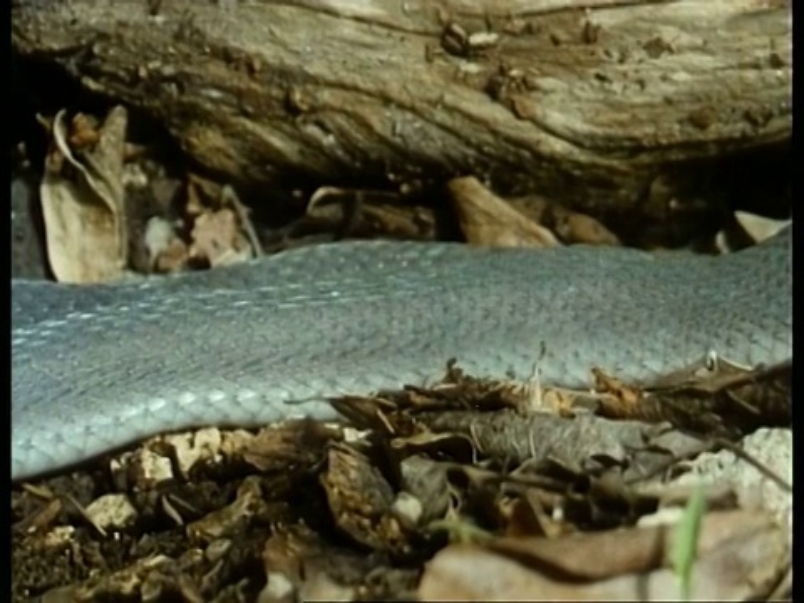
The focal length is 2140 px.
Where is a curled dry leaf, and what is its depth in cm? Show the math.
Location: (86, 201)
Endpoints: (82, 121), (82, 282)
Size in pixels = 282 − 121 = 161 px
Physical size ≈ 4.6 cm
Depth = focal length × physical size ÷ size in pixels = 2140 × 4.6 ÷ 161 = 61.1 cm
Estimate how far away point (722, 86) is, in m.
0.561
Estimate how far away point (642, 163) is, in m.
0.573
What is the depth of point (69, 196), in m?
0.612
